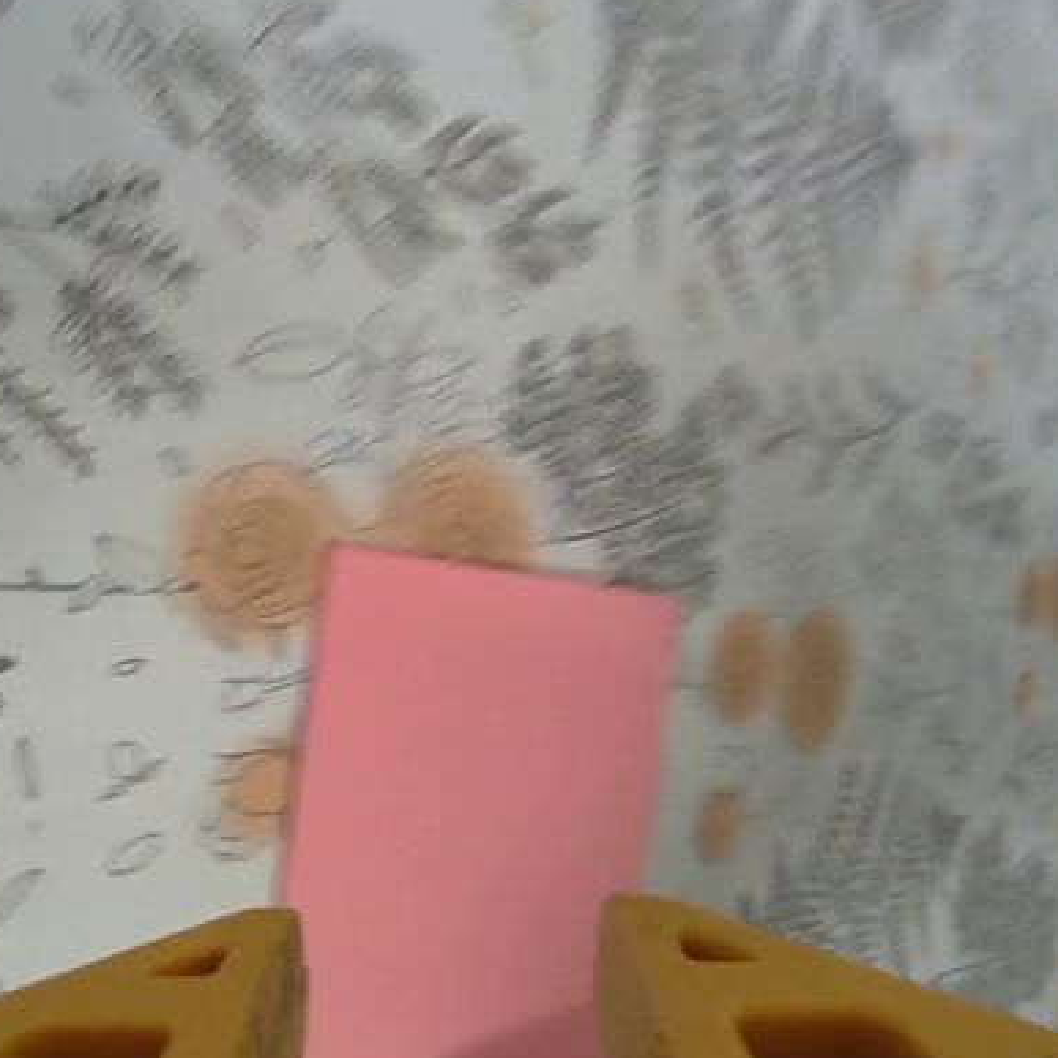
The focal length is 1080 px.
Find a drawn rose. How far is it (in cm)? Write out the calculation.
Location: (255, 531)
Edge pixels: (217, 636), (287, 464)
Apparent size = sqrt((287 - 217)**2 + (636 - 464)**2) = 186 px
Physical size ~ 2.9 cm
Distance = focal length * physical size / apparent size = 1080 * 2.9 / 186 = 16.8 cm
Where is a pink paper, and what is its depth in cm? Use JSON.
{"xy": [485, 714], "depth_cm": 20.4}
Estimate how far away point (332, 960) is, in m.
0.18
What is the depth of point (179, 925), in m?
0.16
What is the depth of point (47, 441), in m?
0.14
